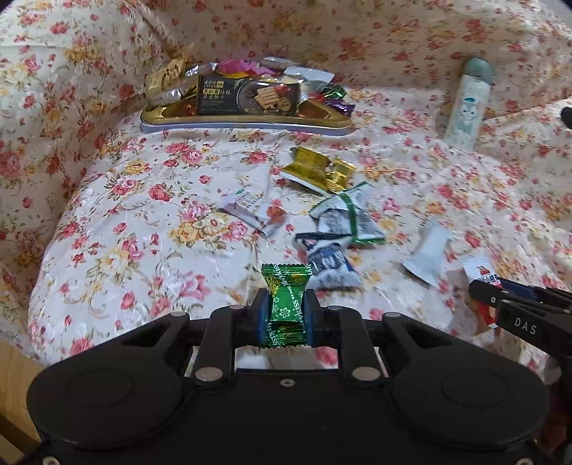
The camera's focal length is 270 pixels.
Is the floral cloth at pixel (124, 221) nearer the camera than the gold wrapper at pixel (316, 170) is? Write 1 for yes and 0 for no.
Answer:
1
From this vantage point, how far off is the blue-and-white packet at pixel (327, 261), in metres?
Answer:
0.214 metres
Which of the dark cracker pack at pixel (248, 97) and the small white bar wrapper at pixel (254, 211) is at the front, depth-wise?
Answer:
the small white bar wrapper
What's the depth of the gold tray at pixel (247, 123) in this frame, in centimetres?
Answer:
32.4 centimetres
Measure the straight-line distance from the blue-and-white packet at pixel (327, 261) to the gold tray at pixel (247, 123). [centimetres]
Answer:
21.6 centimetres
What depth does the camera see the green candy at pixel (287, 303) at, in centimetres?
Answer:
14.0 centimetres
